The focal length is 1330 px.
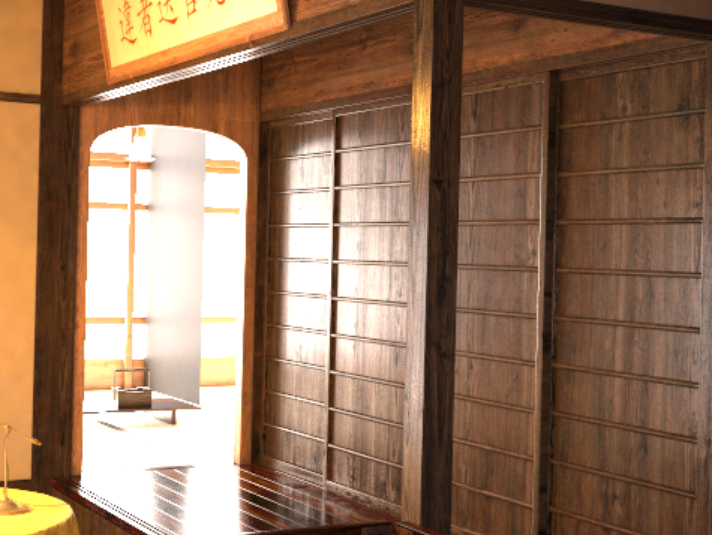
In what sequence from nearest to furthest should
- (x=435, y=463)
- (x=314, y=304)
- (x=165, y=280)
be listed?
(x=435, y=463), (x=314, y=304), (x=165, y=280)

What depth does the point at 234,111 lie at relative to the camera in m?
7.73

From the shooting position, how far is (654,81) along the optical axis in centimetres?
480

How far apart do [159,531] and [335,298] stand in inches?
61.9

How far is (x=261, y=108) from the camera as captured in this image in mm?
7789

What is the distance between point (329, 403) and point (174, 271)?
4598 mm

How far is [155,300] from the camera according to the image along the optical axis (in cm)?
1171

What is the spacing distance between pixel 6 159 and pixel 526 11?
3910mm

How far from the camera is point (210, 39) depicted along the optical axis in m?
5.30

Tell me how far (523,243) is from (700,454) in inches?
52.3

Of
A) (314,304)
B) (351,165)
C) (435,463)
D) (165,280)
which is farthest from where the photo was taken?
(165,280)

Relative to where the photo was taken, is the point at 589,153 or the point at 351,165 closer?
the point at 589,153

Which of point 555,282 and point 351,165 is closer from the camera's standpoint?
point 555,282

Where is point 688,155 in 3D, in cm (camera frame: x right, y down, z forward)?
(118, -40, 463)

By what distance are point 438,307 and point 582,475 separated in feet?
5.28

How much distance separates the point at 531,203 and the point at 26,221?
3046mm

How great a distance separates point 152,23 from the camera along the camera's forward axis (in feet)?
19.1

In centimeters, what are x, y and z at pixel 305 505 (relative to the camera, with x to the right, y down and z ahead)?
(-25, 117, 658)

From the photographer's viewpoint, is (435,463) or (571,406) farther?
(571,406)

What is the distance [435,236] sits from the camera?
3.84m

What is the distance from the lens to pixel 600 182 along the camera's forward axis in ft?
16.6

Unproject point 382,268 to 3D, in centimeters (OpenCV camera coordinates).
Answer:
(13, 1, 651)

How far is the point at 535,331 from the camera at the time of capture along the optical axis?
5.36 meters
